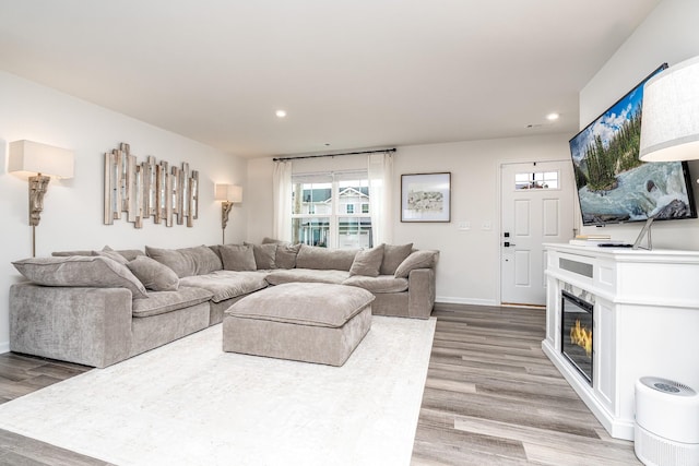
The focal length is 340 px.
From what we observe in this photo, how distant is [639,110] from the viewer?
195 centimetres

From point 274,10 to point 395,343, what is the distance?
277 cm

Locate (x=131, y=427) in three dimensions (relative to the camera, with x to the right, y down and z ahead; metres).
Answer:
(-1.14, 1.02, 1.76)

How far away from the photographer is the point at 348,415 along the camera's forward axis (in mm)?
1895

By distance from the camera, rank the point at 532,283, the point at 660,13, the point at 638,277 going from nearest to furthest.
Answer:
1. the point at 638,277
2. the point at 660,13
3. the point at 532,283

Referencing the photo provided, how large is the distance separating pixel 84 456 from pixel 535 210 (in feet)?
16.9

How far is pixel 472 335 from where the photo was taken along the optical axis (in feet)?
11.3

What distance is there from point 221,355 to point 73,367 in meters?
1.05

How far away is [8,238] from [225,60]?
242 centimetres

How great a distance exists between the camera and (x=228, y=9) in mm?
2041

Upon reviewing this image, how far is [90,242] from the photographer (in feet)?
11.7

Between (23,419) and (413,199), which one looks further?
(413,199)

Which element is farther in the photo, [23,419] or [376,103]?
[376,103]

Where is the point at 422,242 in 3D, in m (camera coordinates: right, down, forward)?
(1.13, 0.15, 5.25)

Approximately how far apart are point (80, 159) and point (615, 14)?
185 inches

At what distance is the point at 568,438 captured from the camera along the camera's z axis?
1703 millimetres

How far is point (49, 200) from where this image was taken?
10.5 ft

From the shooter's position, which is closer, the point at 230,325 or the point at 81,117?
the point at 230,325

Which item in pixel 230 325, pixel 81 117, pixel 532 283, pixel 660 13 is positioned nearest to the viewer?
pixel 660 13

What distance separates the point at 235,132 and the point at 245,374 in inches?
132

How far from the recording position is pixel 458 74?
9.46ft

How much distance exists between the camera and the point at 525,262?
479 centimetres

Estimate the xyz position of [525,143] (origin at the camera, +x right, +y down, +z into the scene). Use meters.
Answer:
(2.50, -1.27, 4.77)
